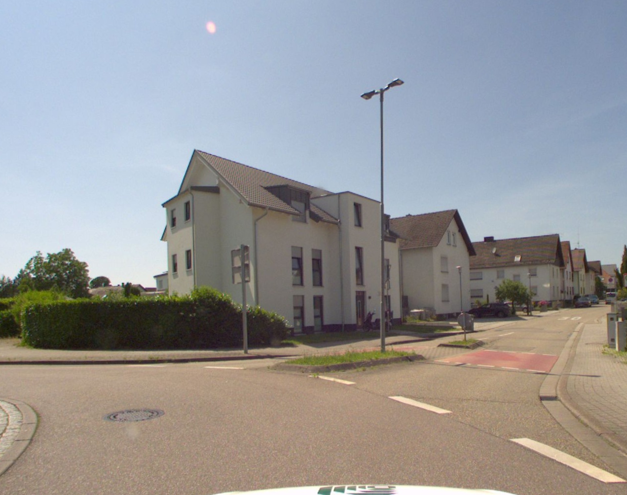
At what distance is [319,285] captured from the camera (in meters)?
29.7

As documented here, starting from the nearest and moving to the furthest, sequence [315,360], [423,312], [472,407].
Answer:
[472,407] < [315,360] < [423,312]

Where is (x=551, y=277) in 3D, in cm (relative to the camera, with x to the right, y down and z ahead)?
(3527, 433, 6799)

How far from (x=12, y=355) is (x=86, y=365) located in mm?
5345

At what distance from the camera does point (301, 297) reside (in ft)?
91.9

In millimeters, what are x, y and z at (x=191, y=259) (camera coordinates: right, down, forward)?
(-6877, 741, 28159)

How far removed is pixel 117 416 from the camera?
22.0 feet

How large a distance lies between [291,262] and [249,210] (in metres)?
3.83

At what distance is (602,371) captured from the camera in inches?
431

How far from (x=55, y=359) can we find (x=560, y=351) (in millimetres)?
17611

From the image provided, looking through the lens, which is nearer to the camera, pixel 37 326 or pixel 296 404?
pixel 296 404

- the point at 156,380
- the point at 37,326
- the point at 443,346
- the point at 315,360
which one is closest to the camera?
the point at 156,380

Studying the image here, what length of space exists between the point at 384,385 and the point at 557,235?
238 feet

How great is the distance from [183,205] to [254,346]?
12.6m

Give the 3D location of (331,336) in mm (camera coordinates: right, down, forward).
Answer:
(1002, 4638, 24723)

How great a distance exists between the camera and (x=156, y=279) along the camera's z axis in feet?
215

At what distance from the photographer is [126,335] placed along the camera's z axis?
63.8 ft

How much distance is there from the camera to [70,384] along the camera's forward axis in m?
10.2

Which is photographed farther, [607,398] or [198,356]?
[198,356]

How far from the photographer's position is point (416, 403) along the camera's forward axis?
24.1 feet

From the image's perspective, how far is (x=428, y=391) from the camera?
27.6ft

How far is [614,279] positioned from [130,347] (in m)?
38.8

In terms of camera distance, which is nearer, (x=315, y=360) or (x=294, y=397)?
(x=294, y=397)
